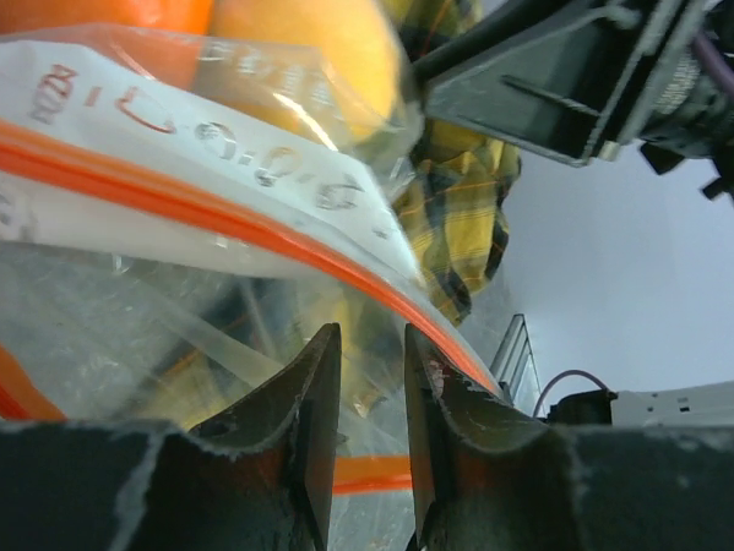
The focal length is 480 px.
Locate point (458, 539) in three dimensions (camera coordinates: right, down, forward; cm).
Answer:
(1.3, 3.7, 6.6)

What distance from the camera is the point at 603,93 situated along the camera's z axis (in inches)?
7.90

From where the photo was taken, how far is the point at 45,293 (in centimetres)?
17.1

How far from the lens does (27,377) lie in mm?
152

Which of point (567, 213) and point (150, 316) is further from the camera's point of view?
point (567, 213)

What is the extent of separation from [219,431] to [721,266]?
31.62 inches

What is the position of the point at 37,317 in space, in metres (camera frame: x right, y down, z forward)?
(-0.115, 0.015, 0.168)

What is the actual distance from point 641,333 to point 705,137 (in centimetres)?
61.2

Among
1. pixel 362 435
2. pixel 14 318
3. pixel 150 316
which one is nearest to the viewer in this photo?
pixel 14 318

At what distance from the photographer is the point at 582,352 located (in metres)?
0.806

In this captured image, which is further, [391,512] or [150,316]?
[391,512]

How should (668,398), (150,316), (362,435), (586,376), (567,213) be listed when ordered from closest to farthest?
(150,316) < (362,435) < (668,398) < (567,213) < (586,376)

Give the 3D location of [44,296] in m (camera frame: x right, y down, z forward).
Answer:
(-0.114, 0.008, 0.171)

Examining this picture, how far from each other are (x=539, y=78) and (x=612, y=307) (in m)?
0.664

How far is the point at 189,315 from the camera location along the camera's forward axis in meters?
0.224

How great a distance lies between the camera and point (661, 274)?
28.04 inches

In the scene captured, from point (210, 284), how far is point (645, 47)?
0.219m

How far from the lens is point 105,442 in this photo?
0.034m

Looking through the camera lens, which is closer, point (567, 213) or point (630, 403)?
point (630, 403)

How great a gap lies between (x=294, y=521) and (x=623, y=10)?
0.212 m

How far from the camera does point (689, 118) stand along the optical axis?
0.222 meters

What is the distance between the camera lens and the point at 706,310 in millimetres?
699

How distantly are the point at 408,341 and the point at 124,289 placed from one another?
130mm
